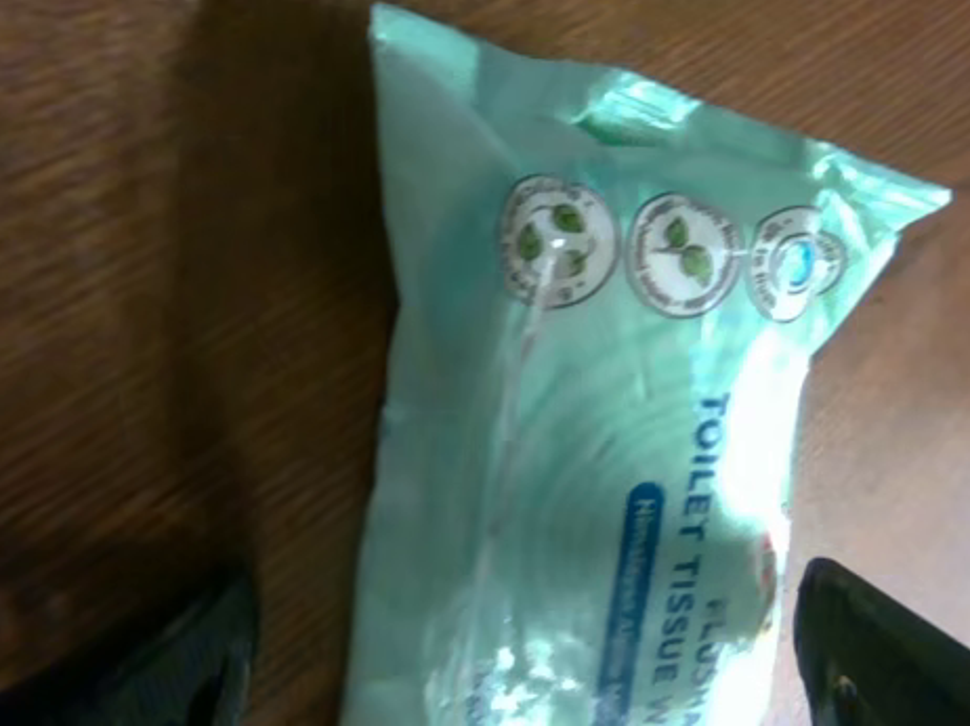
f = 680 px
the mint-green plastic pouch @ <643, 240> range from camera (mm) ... 73
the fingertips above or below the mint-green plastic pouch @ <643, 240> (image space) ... below
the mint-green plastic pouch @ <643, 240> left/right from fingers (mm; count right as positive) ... 14
